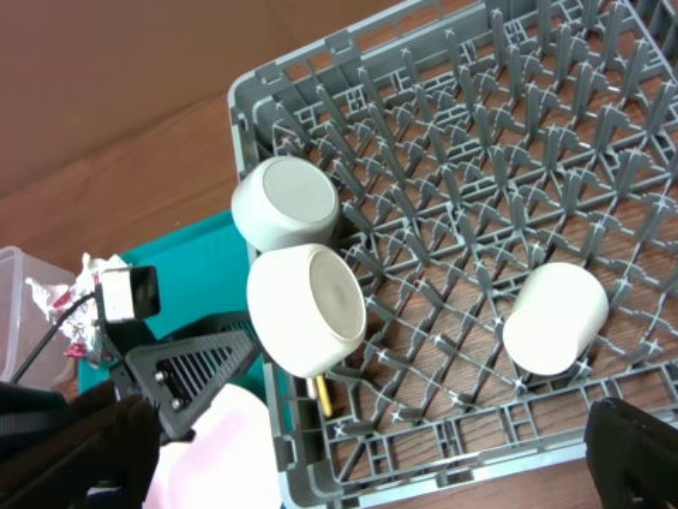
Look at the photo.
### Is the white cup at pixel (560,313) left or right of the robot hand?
Should be right.

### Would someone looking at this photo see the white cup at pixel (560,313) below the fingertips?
No.

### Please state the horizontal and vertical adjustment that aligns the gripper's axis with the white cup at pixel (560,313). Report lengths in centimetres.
It's 14.1 centimetres to the right and 11.4 centimetres down.

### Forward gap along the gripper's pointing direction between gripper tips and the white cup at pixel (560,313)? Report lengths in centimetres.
22.5 centimetres along the approach axis.

